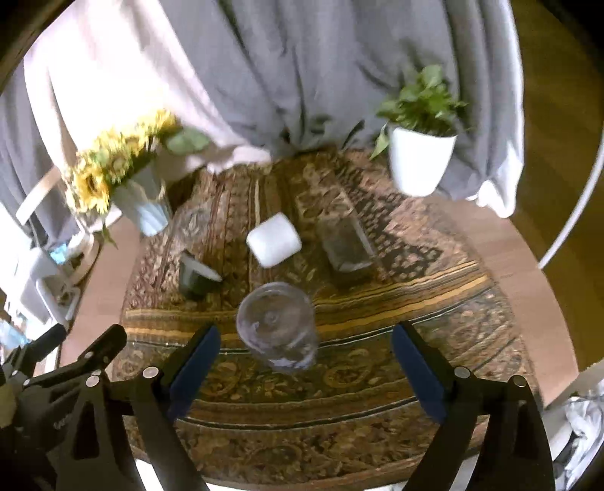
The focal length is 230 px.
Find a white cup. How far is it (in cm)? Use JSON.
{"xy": [273, 239], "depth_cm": 33.3}
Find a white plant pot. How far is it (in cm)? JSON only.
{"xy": [419, 162], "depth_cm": 37.5}
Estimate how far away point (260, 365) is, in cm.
27.2
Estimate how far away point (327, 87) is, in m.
0.34
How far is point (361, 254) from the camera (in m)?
0.30
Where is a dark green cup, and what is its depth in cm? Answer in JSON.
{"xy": [196, 276], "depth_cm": 30.6}
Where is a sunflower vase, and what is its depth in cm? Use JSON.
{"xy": [141, 204], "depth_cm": 39.4}
